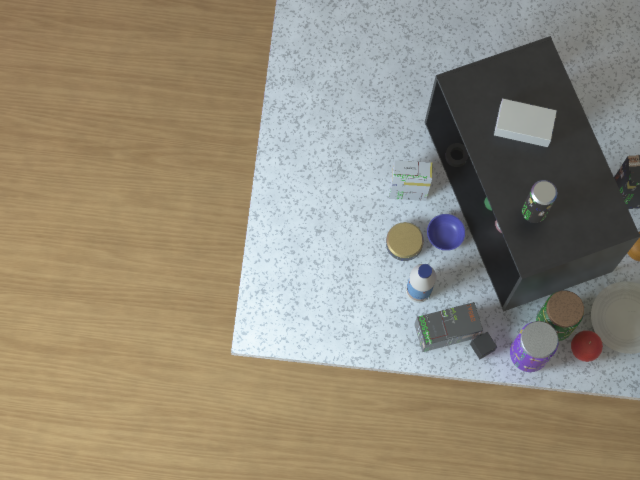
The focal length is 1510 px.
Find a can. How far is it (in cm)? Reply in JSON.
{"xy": [539, 201], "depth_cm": 304.3}
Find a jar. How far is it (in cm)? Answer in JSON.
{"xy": [562, 312], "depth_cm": 326.6}
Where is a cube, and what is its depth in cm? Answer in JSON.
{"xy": [483, 345], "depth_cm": 334.6}
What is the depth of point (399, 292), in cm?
341.9
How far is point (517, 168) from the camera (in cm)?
320.4
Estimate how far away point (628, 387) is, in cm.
336.8
